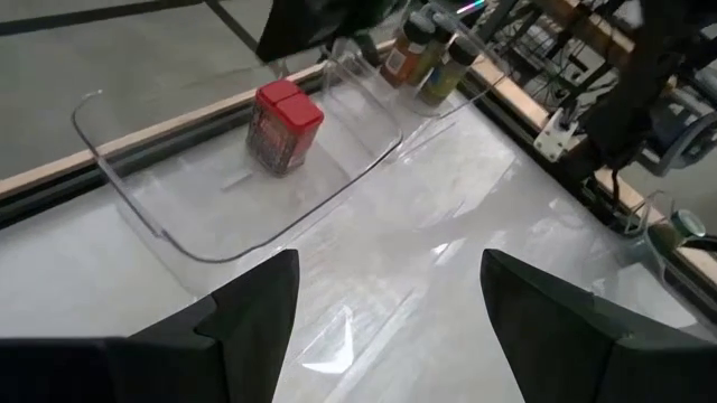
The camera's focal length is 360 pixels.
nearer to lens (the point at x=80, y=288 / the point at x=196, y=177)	The point at x=80, y=288.
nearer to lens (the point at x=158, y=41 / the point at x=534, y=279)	The point at x=534, y=279.
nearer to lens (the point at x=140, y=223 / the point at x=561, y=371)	The point at x=561, y=371.
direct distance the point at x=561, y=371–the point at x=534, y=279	2.0 centimeters.
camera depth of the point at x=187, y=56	163.8 centimeters.
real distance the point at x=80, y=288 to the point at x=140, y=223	7.1 centimeters.
